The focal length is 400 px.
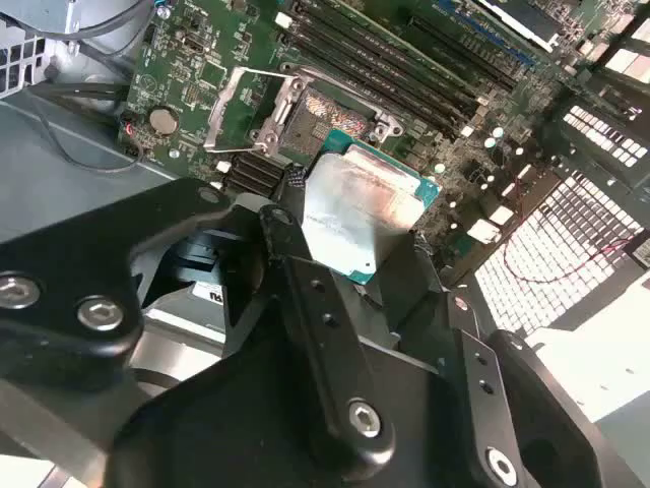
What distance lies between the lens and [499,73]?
0.920 feet

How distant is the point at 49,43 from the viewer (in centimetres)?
28.9

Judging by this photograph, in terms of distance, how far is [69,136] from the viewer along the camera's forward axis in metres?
0.304

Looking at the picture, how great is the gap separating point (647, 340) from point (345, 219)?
434 millimetres

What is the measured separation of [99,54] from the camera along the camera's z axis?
29.6 cm

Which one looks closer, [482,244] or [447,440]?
[447,440]

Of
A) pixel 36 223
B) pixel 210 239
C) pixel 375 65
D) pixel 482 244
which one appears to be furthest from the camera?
pixel 482 244

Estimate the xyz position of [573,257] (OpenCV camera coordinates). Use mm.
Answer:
(161, 10, 257)

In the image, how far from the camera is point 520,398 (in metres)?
0.103

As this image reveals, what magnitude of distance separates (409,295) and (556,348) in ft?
0.553

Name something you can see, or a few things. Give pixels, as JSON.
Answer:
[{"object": "cpu cover", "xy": [214, 119]}]

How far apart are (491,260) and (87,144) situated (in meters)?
0.333

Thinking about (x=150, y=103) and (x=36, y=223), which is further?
(x=150, y=103)

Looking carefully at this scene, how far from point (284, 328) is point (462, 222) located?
0.966 ft

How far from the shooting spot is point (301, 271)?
3.38 inches

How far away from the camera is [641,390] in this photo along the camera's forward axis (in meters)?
0.460

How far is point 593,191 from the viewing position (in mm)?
264

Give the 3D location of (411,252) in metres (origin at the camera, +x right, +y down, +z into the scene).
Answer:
(0.031, 0.004, 0.142)
